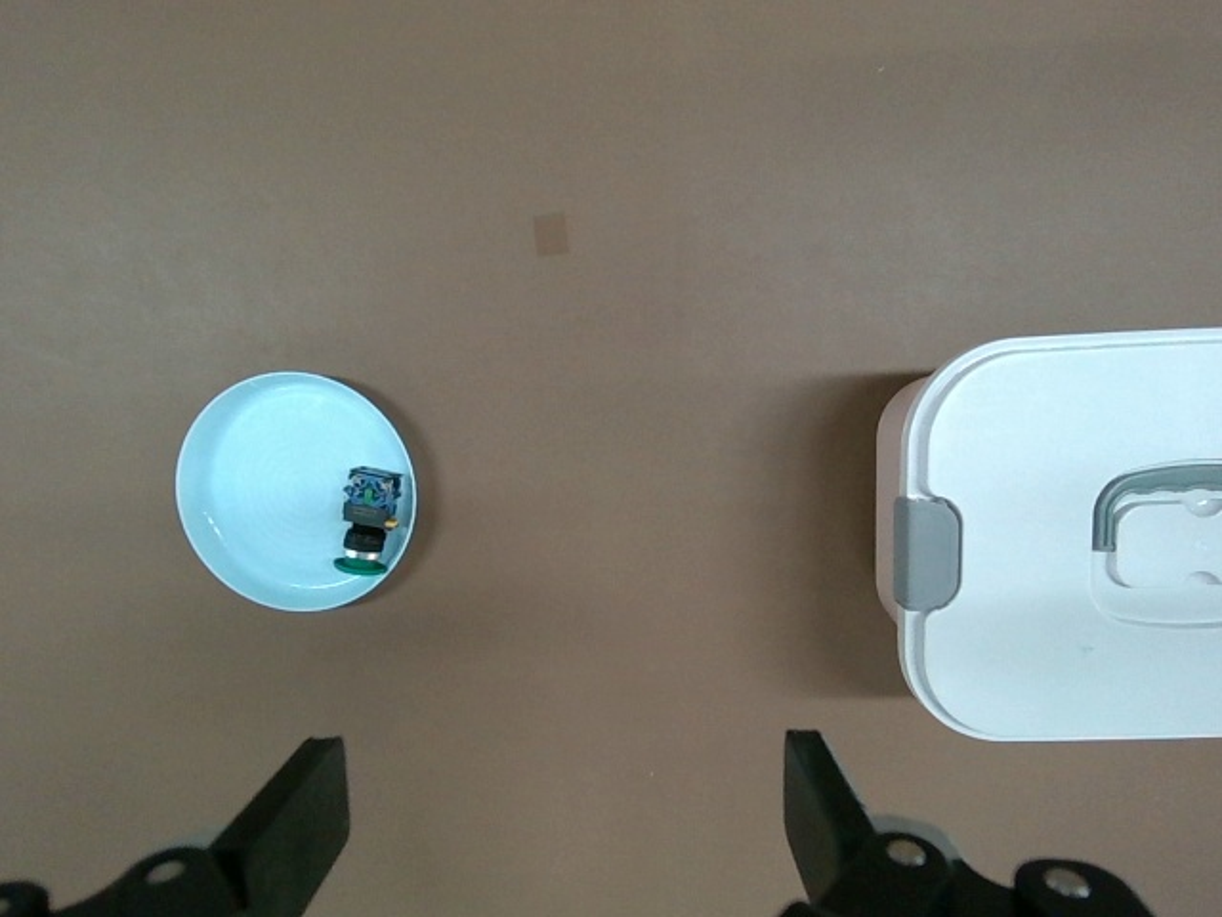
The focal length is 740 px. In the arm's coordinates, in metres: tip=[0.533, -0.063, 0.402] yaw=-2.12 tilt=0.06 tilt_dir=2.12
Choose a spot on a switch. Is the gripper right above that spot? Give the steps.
Switch: pixel (367, 516)
Where the gripper would land: (619, 471)
Error right in the image ≈ -0.185 m
Error up in the image ≈ -0.025 m
Image right, in the arm's axes = (cos(yaw), sin(yaw)) = (cos(-2.12), sin(-2.12)) = (-0.522, -0.853)
Image up, in the arm's axes = (-sin(yaw), cos(yaw)) = (0.853, -0.522)
Move = error right * image right + error up * image up = -0.185 * (-0.522, -0.853) + (-0.025) * (0.853, -0.522) = (0.075, 0.171) m
New position = tip + move = (0.533, -0.063) + (0.075, 0.171) = (0.608, 0.108) m
Length of the move = sqrt(0.075^2 + 0.171^2) = 0.187 m
Lined up (within 0.02 m)? 0.187 >= 0.02, so no
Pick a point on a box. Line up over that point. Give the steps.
Box: pixel (1068, 572)
Where the gripper would land: (619, 471)
Error right in the image ≈ 0.260 m
Error up in the image ≈ -0.039 m
Image right, in the arm's axes = (cos(yaw), sin(yaw)) = (cos(-2.12), sin(-2.12)) = (-0.522, -0.853)
Image up, in the arm's axes = (-sin(yaw), cos(yaw)) = (0.853, -0.522)
Move = error right * image right + error up * image up = 0.260 * (-0.522, -0.853) + (-0.039) * (0.853, -0.522) = (-0.169, -0.201) m
New position = tip + move = (0.533, -0.063) + (-0.169, -0.201) = (0.364, -0.264) m
Length of the move = sqrt((-0.169)^2 + (-0.201)^2) = 0.263 m
Lined up before moving (within 0.02 m)? 0.263 >= 0.02, so no
